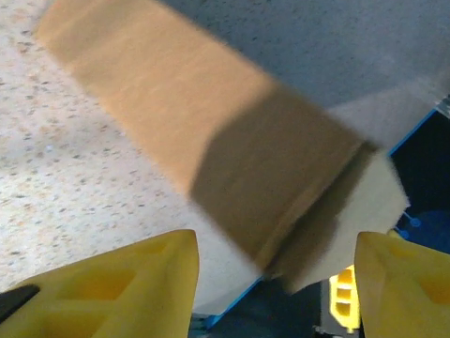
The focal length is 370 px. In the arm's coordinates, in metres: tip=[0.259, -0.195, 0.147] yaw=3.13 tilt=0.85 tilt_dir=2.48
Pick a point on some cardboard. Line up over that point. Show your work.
Cardboard: at (243, 145)
Going straight down, the gripper lands at: (267, 241)
Error right in the image ~ 0.011 m (as if seen from straight overhead; perspective puts the point's pixel left of the landing spot)
Error up in the image ~ 0.009 m
Image right, in the arm's axes = (cos(yaw), sin(yaw)) = (cos(3.13), sin(3.13)) = (-1.000, 0.012)
Image up, in the arm's axes = (-sin(yaw), cos(yaw)) = (-0.012, -1.000)
Move = error right * image right + error up * image up = 0.011 * (-1.000, 0.012) + 0.009 * (-0.012, -1.000) = (-0.011, -0.009) m
Goal = tip + move = (0.259, -0.195) + (-0.011, -0.009) = (0.248, -0.204) m
Distance to move = sqrt((-0.011)**2 + (-0.009)**2) = 0.014 m
Lined up already (within 0.02 m)? 0.014 < 0.02, so yes
